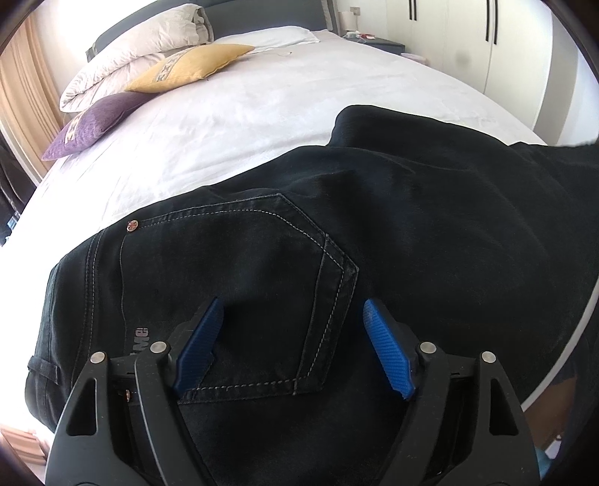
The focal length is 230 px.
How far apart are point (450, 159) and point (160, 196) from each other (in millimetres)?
318

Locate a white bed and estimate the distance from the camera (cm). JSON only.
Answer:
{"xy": [243, 111], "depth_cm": 33.2}

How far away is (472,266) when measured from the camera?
0.124m

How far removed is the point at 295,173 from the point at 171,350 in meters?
0.160

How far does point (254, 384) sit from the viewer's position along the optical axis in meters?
0.107

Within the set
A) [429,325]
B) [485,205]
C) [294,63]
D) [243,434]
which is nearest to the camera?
[243,434]

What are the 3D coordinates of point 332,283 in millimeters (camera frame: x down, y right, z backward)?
(25, 22, -132)

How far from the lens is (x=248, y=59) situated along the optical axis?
0.685 m

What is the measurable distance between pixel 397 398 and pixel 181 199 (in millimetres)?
212

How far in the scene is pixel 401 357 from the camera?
0.228 ft

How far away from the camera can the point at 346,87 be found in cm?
35.8

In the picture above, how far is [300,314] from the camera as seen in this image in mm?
125

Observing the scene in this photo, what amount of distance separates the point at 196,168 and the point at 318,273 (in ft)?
0.668

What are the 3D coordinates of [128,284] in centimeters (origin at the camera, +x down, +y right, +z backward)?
(3.3, -12.6, -13.8)

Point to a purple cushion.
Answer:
(89,123)

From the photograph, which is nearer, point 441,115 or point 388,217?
point 388,217

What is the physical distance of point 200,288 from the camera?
13.8 centimetres

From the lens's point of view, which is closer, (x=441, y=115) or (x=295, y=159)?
(x=295, y=159)

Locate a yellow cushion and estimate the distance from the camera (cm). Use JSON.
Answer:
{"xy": [191, 67], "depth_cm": 52.3}

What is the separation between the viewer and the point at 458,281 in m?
0.121
